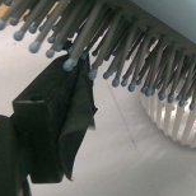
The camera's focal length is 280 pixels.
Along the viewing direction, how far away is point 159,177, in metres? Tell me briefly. Close to 0.190 m.
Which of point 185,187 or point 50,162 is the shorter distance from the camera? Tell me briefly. That would be point 50,162.
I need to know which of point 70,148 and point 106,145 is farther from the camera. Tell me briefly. Point 106,145, by depth.
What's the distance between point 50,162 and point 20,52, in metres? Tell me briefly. Somewhere around 0.194 m.
